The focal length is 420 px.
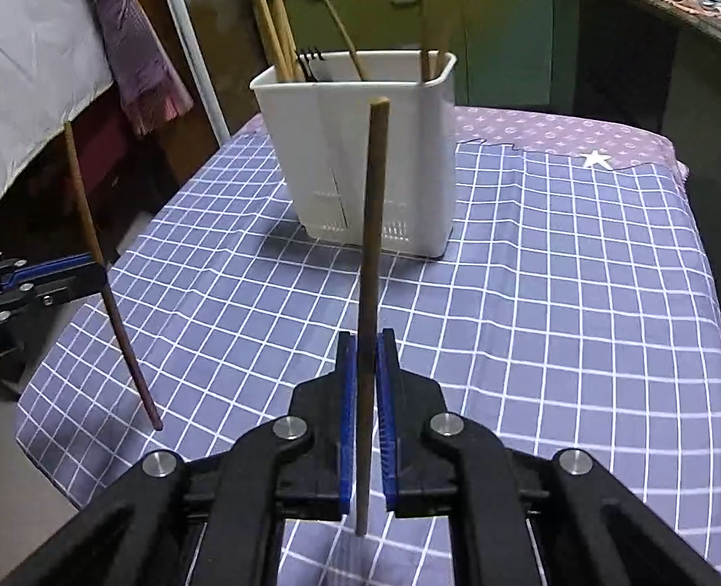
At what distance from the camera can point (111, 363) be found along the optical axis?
325 millimetres

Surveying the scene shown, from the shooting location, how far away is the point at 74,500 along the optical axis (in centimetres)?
24.0

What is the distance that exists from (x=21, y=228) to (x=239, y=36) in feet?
3.783

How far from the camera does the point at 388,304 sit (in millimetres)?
323

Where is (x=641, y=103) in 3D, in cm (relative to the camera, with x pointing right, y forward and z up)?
(79.9, 88.3, 50.9)

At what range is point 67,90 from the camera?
885 mm

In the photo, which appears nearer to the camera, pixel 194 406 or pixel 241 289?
pixel 194 406

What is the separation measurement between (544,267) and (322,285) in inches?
7.34

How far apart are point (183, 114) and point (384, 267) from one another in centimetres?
126.3

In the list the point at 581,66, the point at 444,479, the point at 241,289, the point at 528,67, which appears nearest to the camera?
the point at 444,479

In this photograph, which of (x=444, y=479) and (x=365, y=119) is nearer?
(x=444, y=479)

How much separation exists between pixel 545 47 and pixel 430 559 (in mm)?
1903

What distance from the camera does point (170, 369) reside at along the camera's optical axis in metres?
0.315

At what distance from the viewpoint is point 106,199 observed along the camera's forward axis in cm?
129.1

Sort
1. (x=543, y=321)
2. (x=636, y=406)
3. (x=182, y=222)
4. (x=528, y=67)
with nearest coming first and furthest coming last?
(x=636, y=406), (x=543, y=321), (x=182, y=222), (x=528, y=67)

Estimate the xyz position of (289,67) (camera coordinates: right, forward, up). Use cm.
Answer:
(-5.7, 29.3, 17.8)

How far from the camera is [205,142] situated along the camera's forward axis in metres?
1.360

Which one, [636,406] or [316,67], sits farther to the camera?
[316,67]

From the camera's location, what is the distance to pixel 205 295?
1.190 ft

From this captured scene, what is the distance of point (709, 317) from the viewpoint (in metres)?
0.249

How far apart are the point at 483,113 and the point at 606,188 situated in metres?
0.201

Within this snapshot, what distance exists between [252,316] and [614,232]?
0.330m

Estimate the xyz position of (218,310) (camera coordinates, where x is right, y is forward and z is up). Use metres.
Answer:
(-0.124, 0.348, -0.017)
